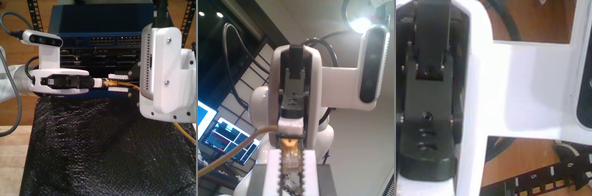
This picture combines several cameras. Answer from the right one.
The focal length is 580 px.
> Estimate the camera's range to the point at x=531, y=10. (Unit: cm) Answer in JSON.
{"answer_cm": 364.9}
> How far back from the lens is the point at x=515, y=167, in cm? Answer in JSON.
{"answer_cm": 263.6}
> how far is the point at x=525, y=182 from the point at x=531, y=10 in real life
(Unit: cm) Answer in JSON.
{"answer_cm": 307.1}
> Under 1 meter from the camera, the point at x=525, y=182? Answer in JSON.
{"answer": true}
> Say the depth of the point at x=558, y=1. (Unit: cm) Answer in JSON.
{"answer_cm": 403.3}
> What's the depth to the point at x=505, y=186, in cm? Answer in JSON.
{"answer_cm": 64.5}
